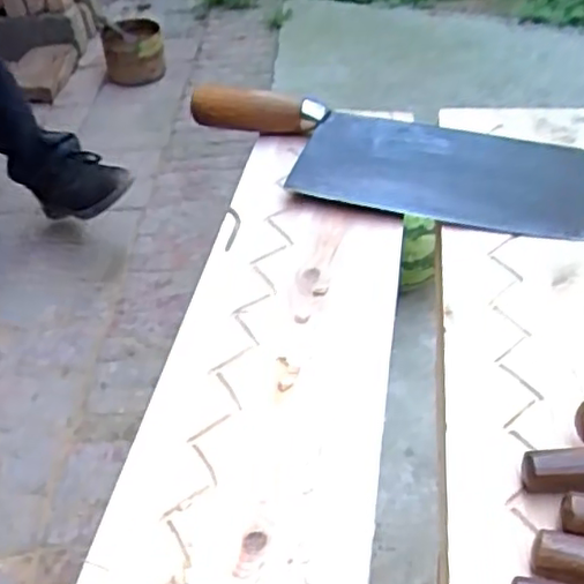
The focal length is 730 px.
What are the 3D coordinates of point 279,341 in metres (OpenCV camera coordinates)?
(-0.007, 0.027, 0.396)

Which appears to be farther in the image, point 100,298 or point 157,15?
point 157,15

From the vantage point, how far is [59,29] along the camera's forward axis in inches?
82.33

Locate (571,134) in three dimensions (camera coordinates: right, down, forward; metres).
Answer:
(0.205, -0.115, 0.548)

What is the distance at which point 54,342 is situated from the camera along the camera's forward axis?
1.30m

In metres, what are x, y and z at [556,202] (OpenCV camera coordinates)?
(0.167, -0.056, 0.468)

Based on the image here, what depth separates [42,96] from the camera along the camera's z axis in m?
1.85

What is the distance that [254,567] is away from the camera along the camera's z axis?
0.29m

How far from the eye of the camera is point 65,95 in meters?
1.94

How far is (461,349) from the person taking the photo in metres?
0.38

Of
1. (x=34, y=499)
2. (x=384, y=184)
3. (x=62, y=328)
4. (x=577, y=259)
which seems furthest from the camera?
(x=62, y=328)

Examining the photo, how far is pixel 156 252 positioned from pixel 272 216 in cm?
97.5

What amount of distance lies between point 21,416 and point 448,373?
941 mm

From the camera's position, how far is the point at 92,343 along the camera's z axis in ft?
4.23

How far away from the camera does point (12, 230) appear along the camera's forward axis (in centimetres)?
155.2

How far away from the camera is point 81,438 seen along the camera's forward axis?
1.11m

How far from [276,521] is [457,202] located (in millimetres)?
254

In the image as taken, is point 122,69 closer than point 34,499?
No

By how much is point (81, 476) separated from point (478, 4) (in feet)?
6.31

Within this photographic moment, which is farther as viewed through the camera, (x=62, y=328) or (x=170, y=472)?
(x=62, y=328)

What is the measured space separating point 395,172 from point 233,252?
13.0cm

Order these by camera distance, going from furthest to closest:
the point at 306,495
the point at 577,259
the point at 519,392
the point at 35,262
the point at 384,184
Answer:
1. the point at 35,262
2. the point at 384,184
3. the point at 577,259
4. the point at 519,392
5. the point at 306,495

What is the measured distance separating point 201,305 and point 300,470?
131mm
